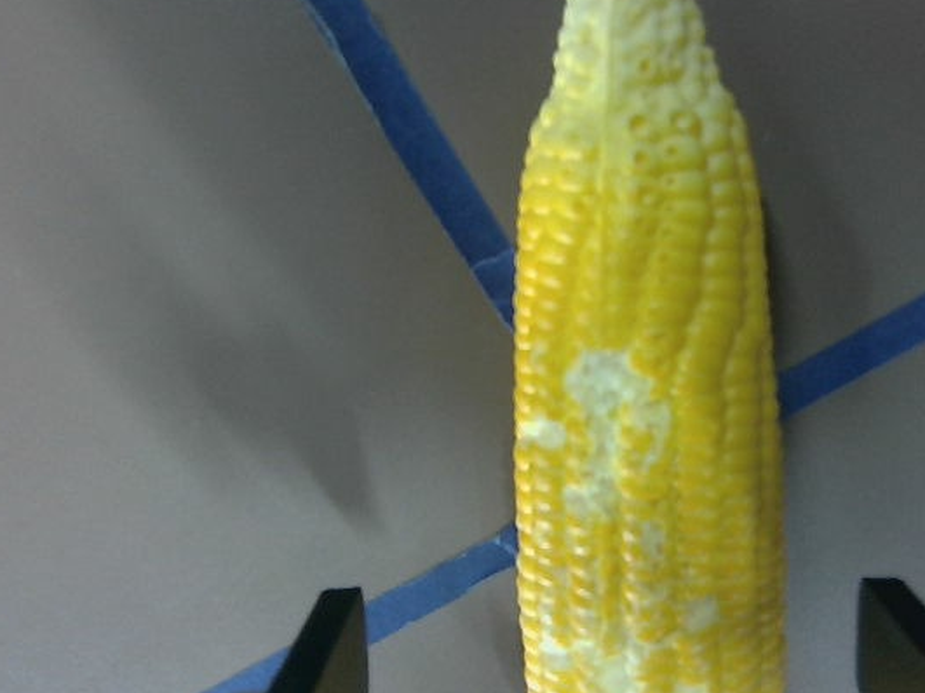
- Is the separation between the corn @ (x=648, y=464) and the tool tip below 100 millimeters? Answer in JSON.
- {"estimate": true}
